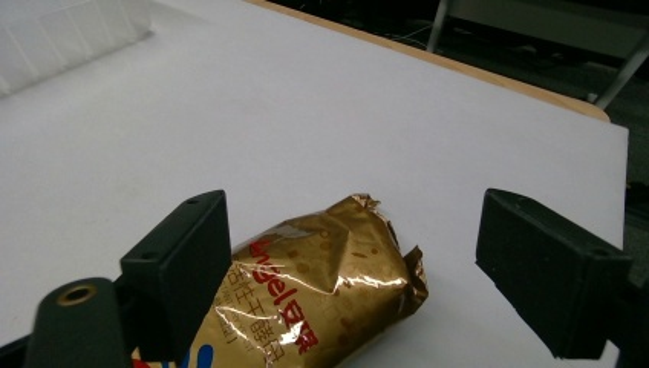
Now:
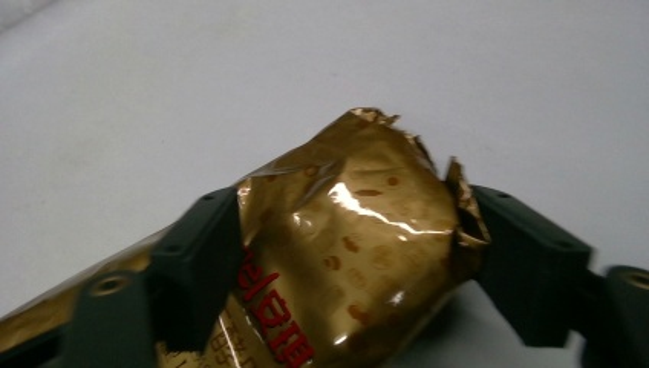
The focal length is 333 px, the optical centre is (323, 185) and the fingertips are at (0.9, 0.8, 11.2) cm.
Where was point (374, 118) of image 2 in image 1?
[365, 203]
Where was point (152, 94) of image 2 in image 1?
[192, 148]
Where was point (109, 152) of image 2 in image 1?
[158, 189]
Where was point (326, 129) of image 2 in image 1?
[335, 206]
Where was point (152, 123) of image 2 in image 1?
[192, 172]
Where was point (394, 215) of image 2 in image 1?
[373, 271]
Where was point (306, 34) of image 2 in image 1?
[312, 123]
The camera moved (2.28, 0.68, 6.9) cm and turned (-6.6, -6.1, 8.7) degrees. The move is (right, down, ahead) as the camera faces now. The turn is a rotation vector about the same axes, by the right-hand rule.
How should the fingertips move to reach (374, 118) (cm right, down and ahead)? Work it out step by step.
Same point in image 1: (365, 203)
Lens distortion: small
Corrected for the turn = (365, 203) rotated by (6.6, 6.1, -8.7) degrees = (401, 155)
Shift in y = 155 - 118 = 37 px
Pixels from centre = 155 - 185 = -30 px
Depth = (focal length * move down - pixels from centre * move ahead) / shift = (333 * 0.68 - (-30) * 6.9) / 37 = (226.44 - (-207)) / 37 = 433.44 / 37 = 11.7 cm
Right of the camera = (x - centre x) * depth / focal length = (374 - 323) * 11.7 / 333 = 1.8 cm
Down from the camera = (y - centre y) * depth / focal length = (118 - 185) * 11.7 / 333 = -2.4 cm
From the fingertips = (right, down, depth) - fingertips = (1.8, -2.4, 11.7) - (0.9, 0.8, 11.2) = (0.9, -3.2, 0.5) cm
Would the fingertips close on that exact spot? no
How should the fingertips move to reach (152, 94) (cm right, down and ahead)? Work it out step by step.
Same point in image 1: (192, 148)
Lens distortion: small
Corrected for the turn = (192, 148) rotated by (6.6, 6.1, -8.7) degrees = (223, 128)
Shift in x = 223 - 152 = 71 px
Pixels from centre = 223 - 323 = -100 px
Depth = (focal length * move right - pixels from centre * move ahead) / shift = (333 * 2.28 - (-100) * 6.9) / 71 = (759.24 - (-690)) / 71 = 1449.24 / 71 = 20.4 cm
Right of the camera = (x - centre x) * depth / focal length = (152 - 323) * 20.4 / 333 = -10.5 cm
Down from the camera = (y - centre y) * depth / focal length = (94 - 185) * 20.4 / 333 = -5.6 cm
From the fingertips = (right, down, depth) - fingertips = (-10.5, -5.6, 20.4) - (0.9, 0.8, 11.2) = (-11.4, -6.4, 9.2) cm
Would the fingertips close on that exact spot? no
